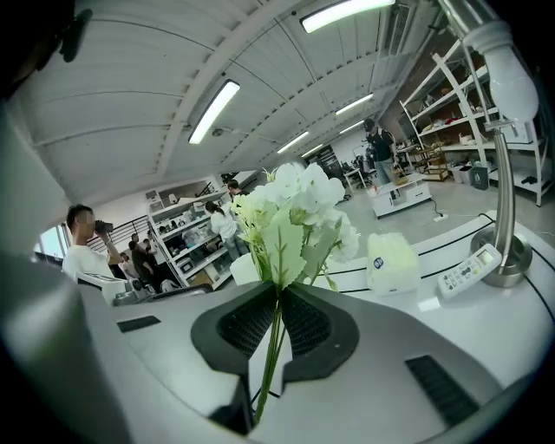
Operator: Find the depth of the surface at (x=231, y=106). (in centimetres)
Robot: 183.3
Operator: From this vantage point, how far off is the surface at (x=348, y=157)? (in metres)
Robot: 4.566
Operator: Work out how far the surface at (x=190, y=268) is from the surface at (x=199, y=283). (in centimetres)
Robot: 32.4
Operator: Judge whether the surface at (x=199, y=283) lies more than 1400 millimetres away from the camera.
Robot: yes
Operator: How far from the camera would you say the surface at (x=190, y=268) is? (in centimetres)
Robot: 212.4
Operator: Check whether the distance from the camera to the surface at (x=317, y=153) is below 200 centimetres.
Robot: no
